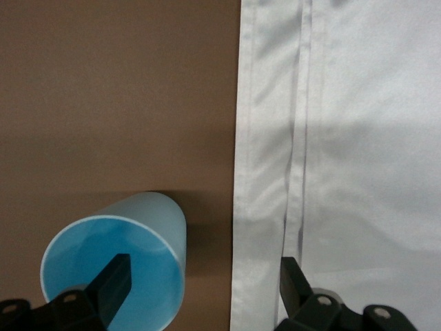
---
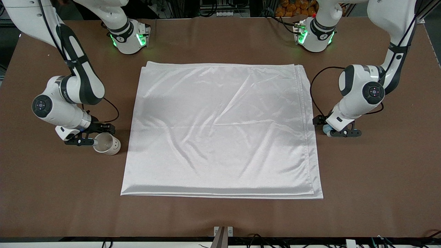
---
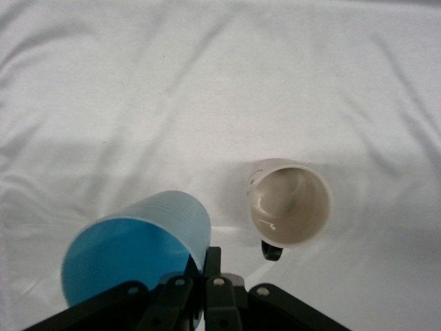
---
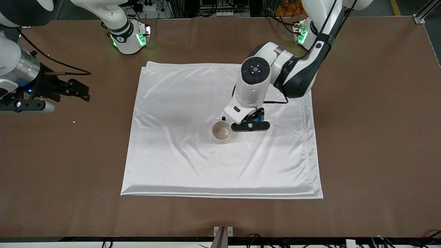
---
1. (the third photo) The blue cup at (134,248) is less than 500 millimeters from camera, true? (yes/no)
Yes
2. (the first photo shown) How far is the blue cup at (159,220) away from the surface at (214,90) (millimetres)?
106
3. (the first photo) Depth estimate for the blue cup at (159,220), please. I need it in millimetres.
157
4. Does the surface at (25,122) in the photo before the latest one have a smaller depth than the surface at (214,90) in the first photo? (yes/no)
No
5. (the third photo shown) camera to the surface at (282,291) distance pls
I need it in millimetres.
112
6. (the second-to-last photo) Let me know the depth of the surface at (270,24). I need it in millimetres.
340
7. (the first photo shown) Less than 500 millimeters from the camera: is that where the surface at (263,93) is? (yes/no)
Yes
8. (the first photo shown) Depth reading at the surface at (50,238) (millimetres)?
224
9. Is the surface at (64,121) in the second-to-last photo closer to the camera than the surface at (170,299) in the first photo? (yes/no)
No
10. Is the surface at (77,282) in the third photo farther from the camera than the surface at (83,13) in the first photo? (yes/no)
No
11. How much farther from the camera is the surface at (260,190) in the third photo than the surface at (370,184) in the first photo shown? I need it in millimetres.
158
